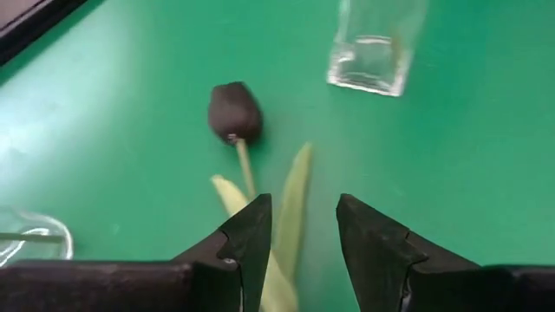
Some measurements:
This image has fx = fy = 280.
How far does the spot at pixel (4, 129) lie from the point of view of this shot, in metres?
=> It's 0.214 metres away.
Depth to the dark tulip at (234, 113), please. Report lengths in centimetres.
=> It's about 16.8 centimetres away.
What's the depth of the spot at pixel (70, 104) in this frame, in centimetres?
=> 22.1 centimetres from the camera.
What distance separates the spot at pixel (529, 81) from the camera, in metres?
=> Depth: 0.189 metres.
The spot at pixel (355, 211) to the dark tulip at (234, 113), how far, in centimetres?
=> It comes to 10.4 centimetres.
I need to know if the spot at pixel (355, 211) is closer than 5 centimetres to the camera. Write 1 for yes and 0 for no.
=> 0
